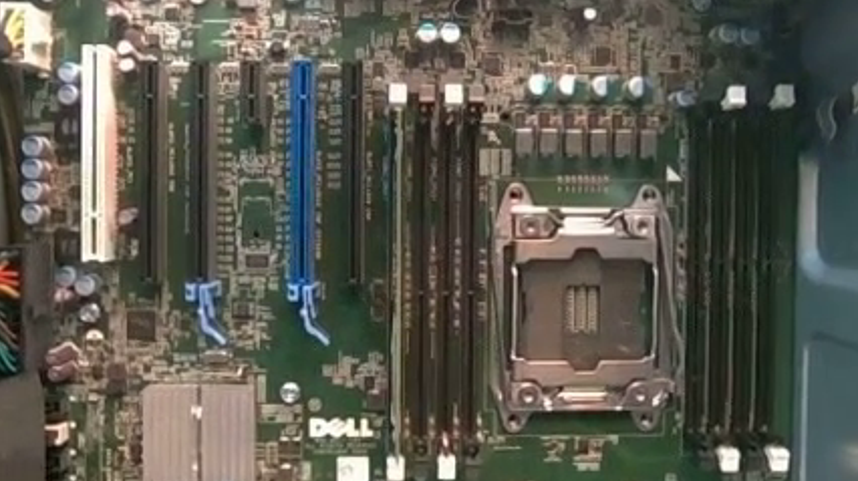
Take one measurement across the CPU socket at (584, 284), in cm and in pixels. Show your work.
Actual span ~ 8.4 cm
Opposite edges: (584, 208), (584, 411)
Apparent span = 411 - 208 = 203 px
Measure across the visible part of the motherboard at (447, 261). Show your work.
Actual span ~ 30.5 cm
Opposite edges: (59, 263), (792, 261)
Apparent span = sqrt((792 - 59)**2 + (263 - 261)**2) = 733 px
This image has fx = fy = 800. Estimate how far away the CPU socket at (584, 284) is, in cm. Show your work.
Depth = focal length * actual span / apparent span = 800 * 8.4 / 203 = 33.1 cm
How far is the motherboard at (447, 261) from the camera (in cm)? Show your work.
Depth = focal length * actual span / apparent span = 800 * 30.5 / 733 = 33.3 cm
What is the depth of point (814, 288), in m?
0.324
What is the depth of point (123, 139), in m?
0.326
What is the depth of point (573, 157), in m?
0.331
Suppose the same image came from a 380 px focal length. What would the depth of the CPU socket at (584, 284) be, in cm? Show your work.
Depth = focal length * actual span / apparent span = 380 * 8.4 / 203 = 15.7 cm
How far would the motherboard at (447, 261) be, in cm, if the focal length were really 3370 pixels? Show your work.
Depth = focal length * actual span / apparent span = 3370 * 30.5 / 733 = 140.2 cm
